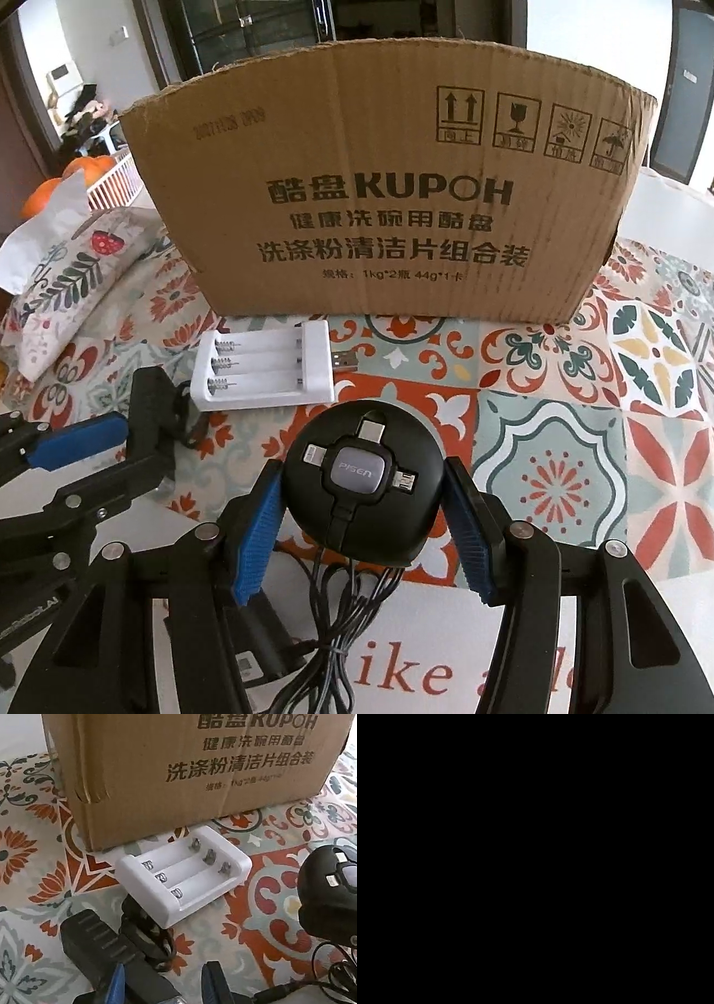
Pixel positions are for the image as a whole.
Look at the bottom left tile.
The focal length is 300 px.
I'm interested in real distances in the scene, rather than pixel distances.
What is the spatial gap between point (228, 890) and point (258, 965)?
0.174ft

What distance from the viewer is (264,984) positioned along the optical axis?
155 millimetres

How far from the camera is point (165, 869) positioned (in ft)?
0.585

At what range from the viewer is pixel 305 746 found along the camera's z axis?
0.205m

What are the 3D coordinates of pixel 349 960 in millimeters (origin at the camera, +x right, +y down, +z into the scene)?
(107, 59, 156)

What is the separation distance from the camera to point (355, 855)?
15.4 centimetres

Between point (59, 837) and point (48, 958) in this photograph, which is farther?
point (59, 837)

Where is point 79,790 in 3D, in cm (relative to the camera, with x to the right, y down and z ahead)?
(-5.2, -3.8, 15.4)

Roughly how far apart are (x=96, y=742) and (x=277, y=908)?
0.485 ft

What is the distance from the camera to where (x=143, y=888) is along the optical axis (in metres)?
0.153

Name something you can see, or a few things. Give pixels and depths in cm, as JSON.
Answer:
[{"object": "brown cardboard box", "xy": [195, 723], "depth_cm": 15.3}, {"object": "white battery charger", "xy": [184, 875], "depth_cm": 17.6}, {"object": "black flashlight", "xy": [132, 978], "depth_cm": 12.2}]

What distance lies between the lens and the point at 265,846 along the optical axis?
226mm

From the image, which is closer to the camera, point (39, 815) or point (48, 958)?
point (48, 958)

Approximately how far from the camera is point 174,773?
0.174 m

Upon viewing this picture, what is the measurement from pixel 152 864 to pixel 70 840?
7.0 cm

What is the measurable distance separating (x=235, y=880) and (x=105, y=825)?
85mm

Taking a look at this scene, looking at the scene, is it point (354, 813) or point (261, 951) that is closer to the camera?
point (261, 951)

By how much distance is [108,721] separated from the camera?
0.129 m
